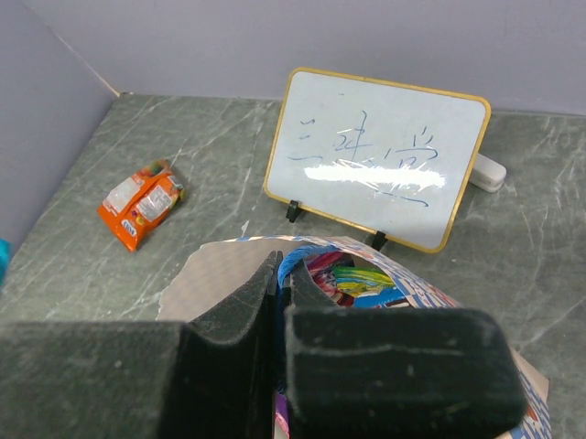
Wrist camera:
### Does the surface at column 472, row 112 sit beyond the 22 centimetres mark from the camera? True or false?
true

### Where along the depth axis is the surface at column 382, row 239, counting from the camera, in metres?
0.51 metres

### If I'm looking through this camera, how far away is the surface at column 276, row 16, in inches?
22 inches

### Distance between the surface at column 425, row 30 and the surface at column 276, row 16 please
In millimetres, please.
230 millimetres

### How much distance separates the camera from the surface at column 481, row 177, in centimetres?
51 centimetres

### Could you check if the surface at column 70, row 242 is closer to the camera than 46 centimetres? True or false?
false

